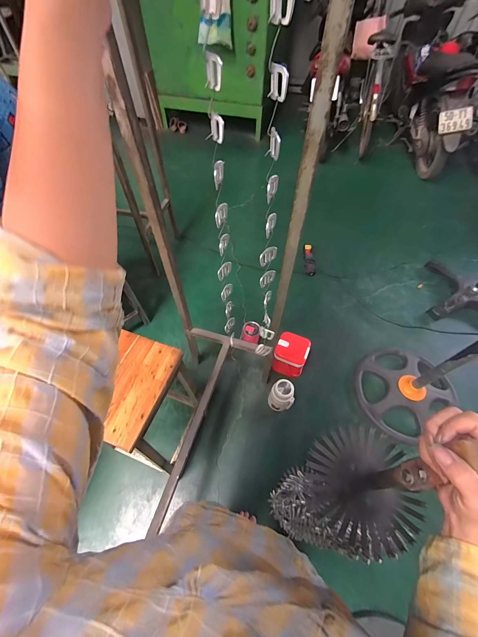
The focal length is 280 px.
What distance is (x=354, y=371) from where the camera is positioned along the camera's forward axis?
144.8 centimetres

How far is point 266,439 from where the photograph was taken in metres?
1.230

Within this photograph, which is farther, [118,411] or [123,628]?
[118,411]

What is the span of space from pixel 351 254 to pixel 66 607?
227.2 centimetres

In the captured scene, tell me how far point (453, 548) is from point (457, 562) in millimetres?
11

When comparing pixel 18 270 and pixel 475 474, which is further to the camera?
pixel 475 474

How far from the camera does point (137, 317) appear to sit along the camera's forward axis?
1.569 m

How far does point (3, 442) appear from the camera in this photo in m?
0.164

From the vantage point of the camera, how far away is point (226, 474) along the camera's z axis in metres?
1.187

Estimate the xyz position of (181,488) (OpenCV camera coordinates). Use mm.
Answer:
(-239, 706, 1154)

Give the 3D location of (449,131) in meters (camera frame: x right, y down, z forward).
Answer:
(1.479, -1.315, 1.949)

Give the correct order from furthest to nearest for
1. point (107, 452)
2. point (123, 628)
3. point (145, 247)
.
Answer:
point (145, 247) > point (107, 452) > point (123, 628)

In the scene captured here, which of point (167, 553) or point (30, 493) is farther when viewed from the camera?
point (167, 553)

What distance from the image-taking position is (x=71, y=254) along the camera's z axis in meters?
0.212

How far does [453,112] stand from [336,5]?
2.275 m

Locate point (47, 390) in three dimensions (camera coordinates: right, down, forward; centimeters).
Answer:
(-13.1, 5.0, 19.0)

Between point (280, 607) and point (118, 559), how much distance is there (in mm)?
134

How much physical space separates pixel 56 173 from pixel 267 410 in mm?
1334

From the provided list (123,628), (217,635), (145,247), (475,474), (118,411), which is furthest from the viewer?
(145,247)

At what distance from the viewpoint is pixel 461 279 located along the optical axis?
1.639 meters

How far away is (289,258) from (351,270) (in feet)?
4.556

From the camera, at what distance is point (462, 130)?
190.2 cm

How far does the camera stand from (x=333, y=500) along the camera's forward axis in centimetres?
50.9
